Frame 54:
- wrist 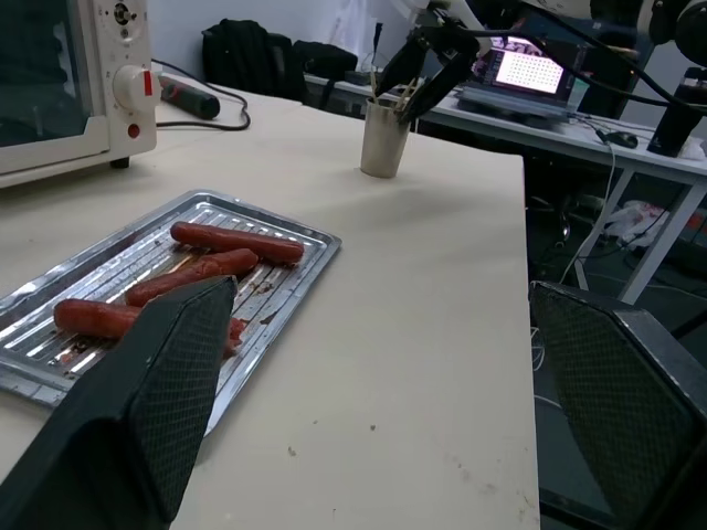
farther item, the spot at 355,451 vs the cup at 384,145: The cup at 384,145
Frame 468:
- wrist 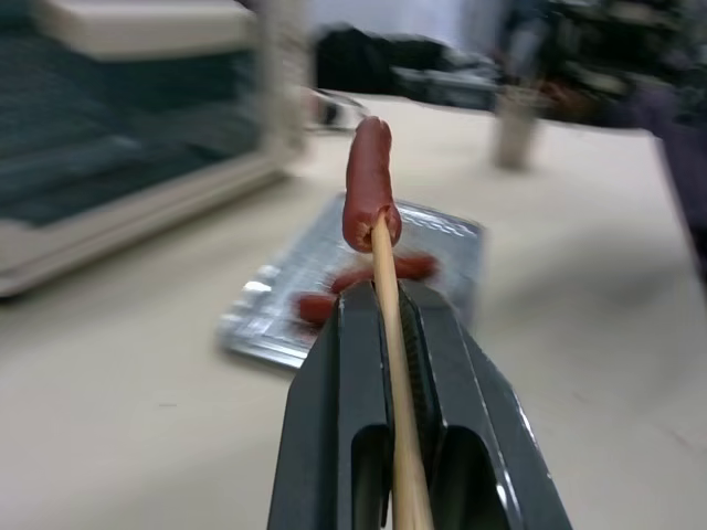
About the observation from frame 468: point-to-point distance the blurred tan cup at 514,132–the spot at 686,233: 212 mm
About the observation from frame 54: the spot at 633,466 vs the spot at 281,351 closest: The spot at 633,466
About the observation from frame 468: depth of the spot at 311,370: 70 mm
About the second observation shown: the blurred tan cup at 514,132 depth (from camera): 523 mm
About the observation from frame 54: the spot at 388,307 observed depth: 301 mm
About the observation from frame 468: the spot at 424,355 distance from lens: 70 mm
